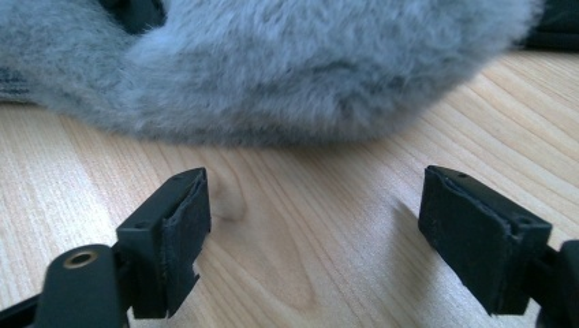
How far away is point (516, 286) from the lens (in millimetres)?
62

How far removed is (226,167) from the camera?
0.379 ft

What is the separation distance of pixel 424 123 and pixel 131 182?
12.1 cm

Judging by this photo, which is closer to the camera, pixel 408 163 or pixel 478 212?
pixel 478 212

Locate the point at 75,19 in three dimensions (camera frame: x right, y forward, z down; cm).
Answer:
(-7.2, 9.9, -4.9)

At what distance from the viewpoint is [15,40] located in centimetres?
9.8

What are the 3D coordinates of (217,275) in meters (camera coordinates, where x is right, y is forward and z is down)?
(-0.023, 0.096, 0.036)

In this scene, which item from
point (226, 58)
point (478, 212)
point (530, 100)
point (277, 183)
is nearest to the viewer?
point (478, 212)

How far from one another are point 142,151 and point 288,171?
60 mm

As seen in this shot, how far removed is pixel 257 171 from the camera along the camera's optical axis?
0.377 ft

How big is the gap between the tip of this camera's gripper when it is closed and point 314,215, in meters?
0.012

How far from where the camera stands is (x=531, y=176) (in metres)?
0.114

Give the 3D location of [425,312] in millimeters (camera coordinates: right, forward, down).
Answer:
(42, 91, 45)

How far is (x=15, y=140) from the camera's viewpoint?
4.75 inches

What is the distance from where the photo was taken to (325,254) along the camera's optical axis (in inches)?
3.91

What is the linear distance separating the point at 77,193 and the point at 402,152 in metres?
0.126

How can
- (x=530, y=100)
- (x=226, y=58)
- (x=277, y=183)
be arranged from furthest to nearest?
(x=530, y=100)
(x=277, y=183)
(x=226, y=58)

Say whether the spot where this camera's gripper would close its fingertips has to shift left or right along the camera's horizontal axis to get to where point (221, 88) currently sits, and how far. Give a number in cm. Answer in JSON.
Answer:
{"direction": "left", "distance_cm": 3.0}

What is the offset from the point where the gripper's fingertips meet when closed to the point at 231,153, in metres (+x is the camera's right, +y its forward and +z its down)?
(-0.032, 0.006, -0.013)

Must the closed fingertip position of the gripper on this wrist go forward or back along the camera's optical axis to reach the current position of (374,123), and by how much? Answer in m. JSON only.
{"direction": "back", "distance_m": 0.019}

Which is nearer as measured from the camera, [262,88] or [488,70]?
[262,88]

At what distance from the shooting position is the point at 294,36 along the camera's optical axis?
0.256 ft

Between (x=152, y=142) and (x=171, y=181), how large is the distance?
48mm

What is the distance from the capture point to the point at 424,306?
0.300 ft

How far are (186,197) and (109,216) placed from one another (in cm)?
5.2

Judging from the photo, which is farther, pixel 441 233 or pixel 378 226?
pixel 378 226

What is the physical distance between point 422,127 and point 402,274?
0.205 feet
